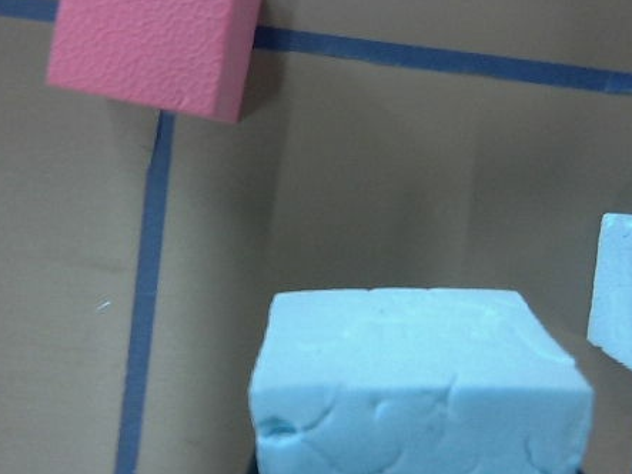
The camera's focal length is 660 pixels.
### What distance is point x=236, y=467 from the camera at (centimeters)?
Depth: 31.3 centimeters.

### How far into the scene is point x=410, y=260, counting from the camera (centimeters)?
The depth is 29.9 centimeters.

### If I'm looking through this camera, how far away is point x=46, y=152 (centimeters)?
29.7 centimeters, roughly.

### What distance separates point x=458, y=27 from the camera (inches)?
Around 11.3 inches.

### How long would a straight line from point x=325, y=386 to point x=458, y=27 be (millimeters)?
Around 219 millimeters.

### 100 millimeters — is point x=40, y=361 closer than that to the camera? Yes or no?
No.

